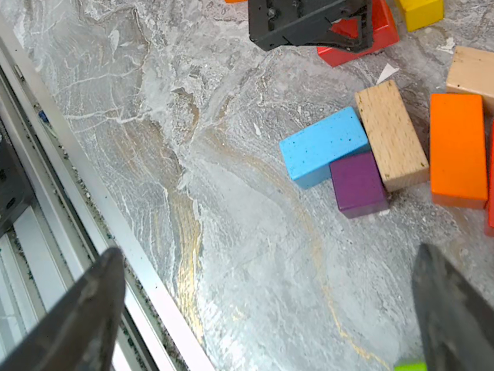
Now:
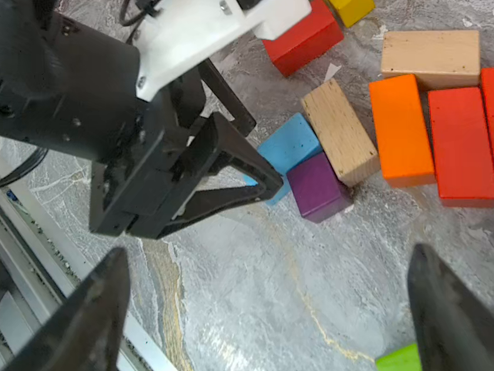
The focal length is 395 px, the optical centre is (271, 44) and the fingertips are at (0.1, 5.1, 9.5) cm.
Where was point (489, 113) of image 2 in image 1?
out of view
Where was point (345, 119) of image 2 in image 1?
[399, 124]
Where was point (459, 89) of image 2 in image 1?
out of view
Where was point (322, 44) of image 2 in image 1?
[383, 43]
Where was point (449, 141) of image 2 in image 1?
out of view
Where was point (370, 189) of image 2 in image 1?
[410, 198]
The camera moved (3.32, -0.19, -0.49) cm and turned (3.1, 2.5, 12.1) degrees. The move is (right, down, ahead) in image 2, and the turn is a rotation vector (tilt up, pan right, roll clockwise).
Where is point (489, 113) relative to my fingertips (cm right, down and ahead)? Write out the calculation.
In image 1: out of view, so can't triangulate
Estimated depth: about 22.8 cm
Right of the camera: about 12.6 cm
Down from the camera: about 3.7 cm
Offset = (right, down, depth) - fingertips = (12.6, 3.7, 22.8) - (0.1, 5.1, 9.5) = (12.5, -1.4, 13.3) cm
Between the fingers? no
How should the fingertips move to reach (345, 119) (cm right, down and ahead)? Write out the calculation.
In image 1: (399, 124)
Lens distortion: small
With the camera's turn undone = (399, 124) rotated by (-3.1, -2.5, -12.1) degrees = (398, 118)
Parallax in x = 398 - 345 = 53 px
Pixels from centre = 398 - 271 = 127 px
Depth = (focal length * move right - pixels from centre * move ahead) / parallax = (395 * 3.32 - 127 * (-0.49)) / 53 = (1311.4 - (-62.23)) / 53 = 1373.63 / 53 = 25.9 cm
Right of the camera: about 4.8 cm
Down from the camera: about 4.6 cm
Offset = (right, down, depth) - fingertips = (4.8, 4.6, 25.9) - (0.1, 5.1, 9.5) = (4.7, -0.5, 16.4) cm
Between the fingers? no
